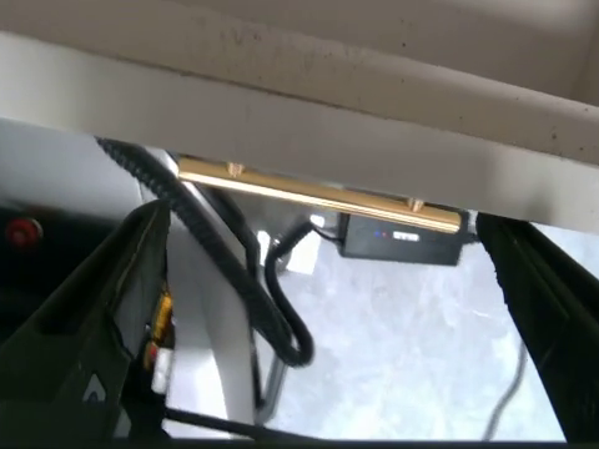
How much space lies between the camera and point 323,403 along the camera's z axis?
82.7 centimetres

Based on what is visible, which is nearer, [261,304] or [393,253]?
[261,304]

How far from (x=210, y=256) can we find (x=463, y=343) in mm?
599

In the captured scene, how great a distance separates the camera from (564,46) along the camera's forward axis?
0.855ft

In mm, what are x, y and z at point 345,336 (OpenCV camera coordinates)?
(86, 212, 775)

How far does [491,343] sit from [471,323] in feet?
0.223

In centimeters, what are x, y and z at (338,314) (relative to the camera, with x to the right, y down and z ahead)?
(7.3, 16.9, 76.1)

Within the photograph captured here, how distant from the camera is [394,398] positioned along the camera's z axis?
2.739 ft

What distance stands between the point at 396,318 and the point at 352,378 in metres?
0.153

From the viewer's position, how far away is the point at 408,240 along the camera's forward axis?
2.269ft

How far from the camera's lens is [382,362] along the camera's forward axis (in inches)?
31.44

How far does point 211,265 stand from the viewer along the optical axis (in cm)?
42.3

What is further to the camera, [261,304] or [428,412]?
[428,412]

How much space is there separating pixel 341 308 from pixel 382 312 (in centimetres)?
8.0

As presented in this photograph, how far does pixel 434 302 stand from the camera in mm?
776

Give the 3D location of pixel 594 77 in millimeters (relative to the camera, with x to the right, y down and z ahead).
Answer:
(183, -91, 253)

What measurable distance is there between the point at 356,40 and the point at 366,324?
612 millimetres

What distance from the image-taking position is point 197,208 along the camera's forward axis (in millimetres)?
407

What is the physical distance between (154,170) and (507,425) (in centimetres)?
92.0

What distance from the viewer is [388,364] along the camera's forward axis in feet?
2.631
